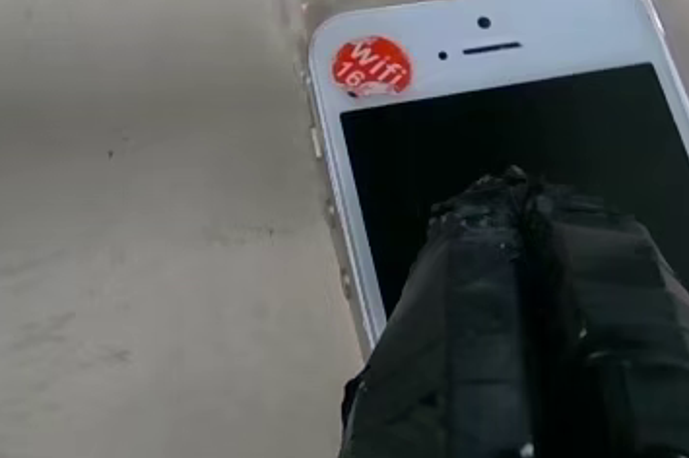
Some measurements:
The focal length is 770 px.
[request] If every pixel's y were replaced by height minus y, which side would the phone land on, left or right?
[reply] Right.
[request] Facing the same way as the lens, would the phone be off to your left or right?
[reply] Right.
